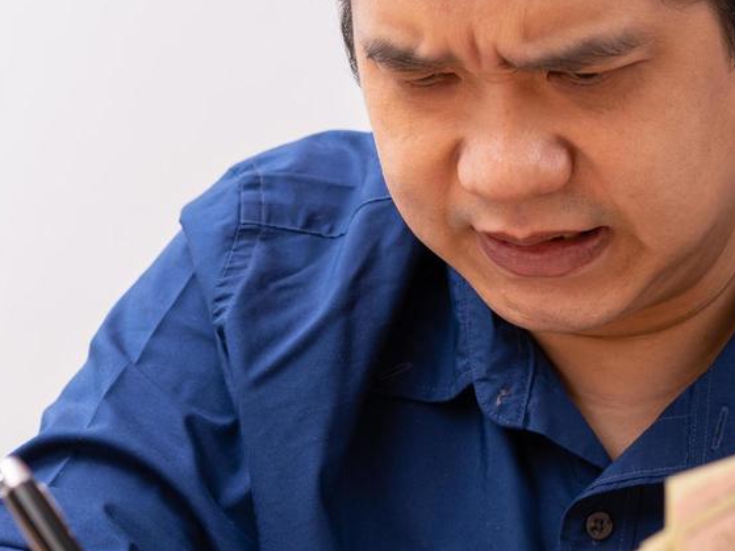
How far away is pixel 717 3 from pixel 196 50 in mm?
1834

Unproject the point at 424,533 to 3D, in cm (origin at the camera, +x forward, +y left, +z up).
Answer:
(125, -3, -16)

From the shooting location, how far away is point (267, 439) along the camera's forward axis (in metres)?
1.25

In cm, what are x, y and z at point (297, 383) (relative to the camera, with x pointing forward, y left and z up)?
(126, 4, -7)

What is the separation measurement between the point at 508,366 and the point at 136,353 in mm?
238

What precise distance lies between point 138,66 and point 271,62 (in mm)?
194

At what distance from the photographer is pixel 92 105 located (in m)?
2.89

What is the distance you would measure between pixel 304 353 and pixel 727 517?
0.64 m

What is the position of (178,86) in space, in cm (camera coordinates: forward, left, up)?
(291, 28, 28)

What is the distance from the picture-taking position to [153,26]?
2904 millimetres

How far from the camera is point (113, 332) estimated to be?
1.32 metres

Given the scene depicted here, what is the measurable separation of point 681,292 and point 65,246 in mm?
1722

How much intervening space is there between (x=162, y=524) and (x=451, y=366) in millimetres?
213

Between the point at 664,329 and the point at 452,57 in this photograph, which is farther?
the point at 664,329

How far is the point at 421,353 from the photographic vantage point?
4.26 feet

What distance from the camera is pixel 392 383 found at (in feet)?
4.23

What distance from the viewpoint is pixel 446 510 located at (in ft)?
4.11

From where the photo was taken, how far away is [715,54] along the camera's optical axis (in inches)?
45.6

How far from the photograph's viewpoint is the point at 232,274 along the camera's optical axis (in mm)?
1326

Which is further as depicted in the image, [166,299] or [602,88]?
[166,299]
